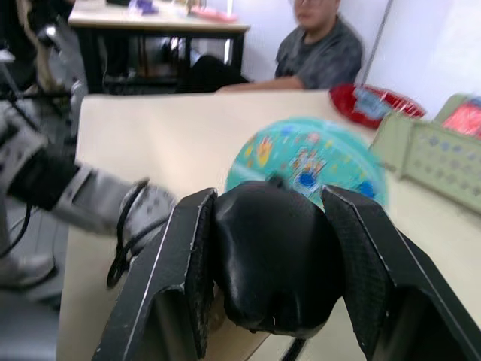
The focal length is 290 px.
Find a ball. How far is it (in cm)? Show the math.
Location: (311, 152)
Edge pixels: (241, 149), (383, 174)
Span in the image = √((383 − 241)² + (174 − 149)²) = 144 px
True span ≈ 14.4 cm
Distance from the camera = focal length × true span / span in the image = 290 × 14.4 / 144 = 29.0 cm
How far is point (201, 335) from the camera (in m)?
0.063
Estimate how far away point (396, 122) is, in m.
0.500
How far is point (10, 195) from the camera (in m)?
0.277
